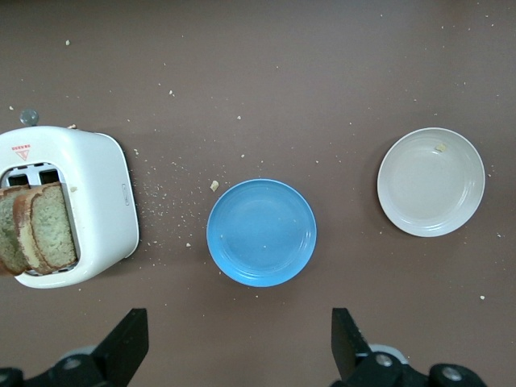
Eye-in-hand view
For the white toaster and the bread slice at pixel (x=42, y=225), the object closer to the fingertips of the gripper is the bread slice.
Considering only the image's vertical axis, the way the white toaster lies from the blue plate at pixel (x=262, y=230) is up.
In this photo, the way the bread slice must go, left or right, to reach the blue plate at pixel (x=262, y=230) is right.
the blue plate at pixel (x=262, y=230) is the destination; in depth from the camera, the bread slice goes farther
